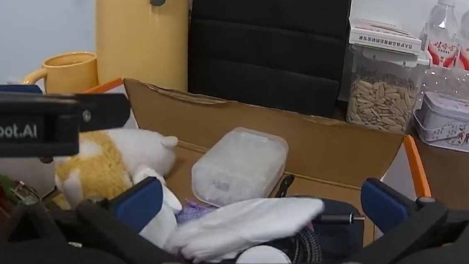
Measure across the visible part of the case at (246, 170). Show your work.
Actual size ≈ 7.3 cm
Opposite edges: (198, 159), (280, 179)
Apparent size = √((280 - 198)² + (179 - 159)²) = 84 px
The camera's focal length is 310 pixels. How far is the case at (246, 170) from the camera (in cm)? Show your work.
Distance from the camera = focal length × actual size / apparent size = 310 × 7.3 / 84 = 26.9 cm
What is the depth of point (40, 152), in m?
0.08
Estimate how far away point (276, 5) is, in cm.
44.1
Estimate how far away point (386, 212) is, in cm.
10.4
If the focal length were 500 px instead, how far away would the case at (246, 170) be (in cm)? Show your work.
Distance from the camera = focal length × actual size / apparent size = 500 × 7.3 / 84 = 43.5 cm
